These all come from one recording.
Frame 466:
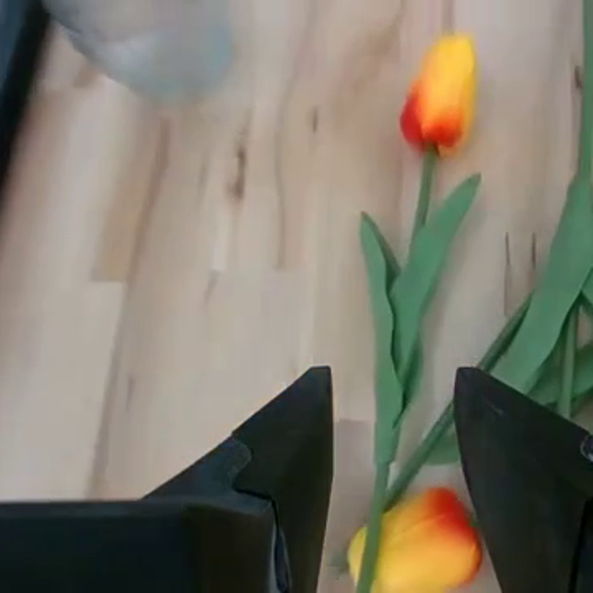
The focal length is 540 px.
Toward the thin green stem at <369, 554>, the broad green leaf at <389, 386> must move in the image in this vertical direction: down.
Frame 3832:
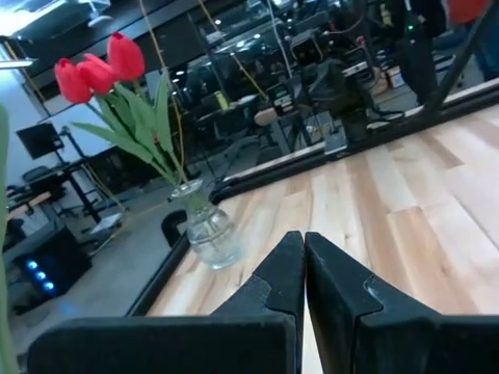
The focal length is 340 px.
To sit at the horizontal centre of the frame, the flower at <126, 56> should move right.
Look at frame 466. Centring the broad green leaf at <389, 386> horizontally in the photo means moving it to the left.
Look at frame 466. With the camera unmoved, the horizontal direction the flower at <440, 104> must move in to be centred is left.
